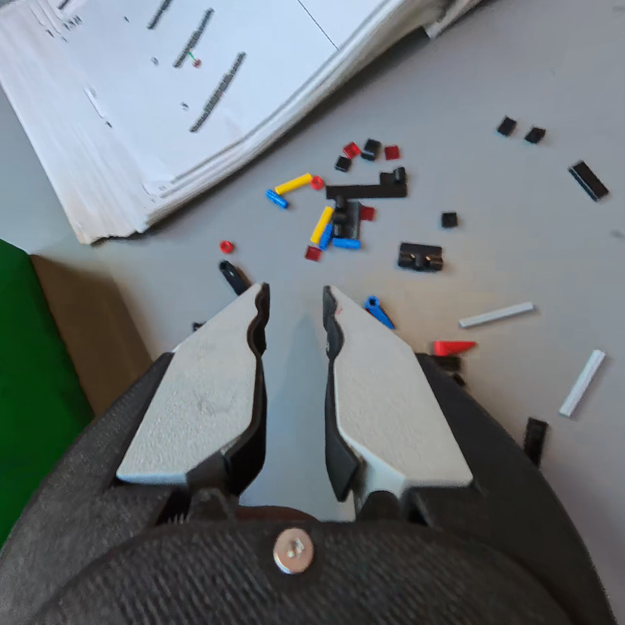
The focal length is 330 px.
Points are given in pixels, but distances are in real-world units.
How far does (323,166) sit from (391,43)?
8.0cm

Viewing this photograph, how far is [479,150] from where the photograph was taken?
207 millimetres

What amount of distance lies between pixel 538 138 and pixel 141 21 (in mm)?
262

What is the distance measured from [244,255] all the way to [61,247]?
121mm

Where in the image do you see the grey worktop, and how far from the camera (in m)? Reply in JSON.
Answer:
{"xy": [501, 64], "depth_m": 0.215}

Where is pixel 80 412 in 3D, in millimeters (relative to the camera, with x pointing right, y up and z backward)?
(-133, -57, -182)

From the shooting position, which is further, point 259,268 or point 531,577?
point 259,268

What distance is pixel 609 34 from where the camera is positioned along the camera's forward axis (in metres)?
0.214

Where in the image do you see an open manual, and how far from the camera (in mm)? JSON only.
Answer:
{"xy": [176, 52], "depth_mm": 212}

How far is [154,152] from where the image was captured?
0.203 metres

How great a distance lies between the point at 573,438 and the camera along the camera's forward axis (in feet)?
0.597

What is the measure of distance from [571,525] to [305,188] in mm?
194

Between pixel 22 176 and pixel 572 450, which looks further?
pixel 22 176

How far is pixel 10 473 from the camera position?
12.2 cm

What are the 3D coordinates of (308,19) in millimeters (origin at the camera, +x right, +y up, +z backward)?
(-3, 163, -189)

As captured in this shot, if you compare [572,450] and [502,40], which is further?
[502,40]

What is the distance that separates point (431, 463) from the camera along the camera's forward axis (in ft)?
0.219

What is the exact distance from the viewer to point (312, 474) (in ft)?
0.603

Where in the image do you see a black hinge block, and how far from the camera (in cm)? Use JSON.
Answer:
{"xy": [420, 256], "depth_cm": 19.3}

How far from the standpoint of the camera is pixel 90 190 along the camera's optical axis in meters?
0.206

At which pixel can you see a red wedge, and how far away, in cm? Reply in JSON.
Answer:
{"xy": [452, 347], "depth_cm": 18.5}
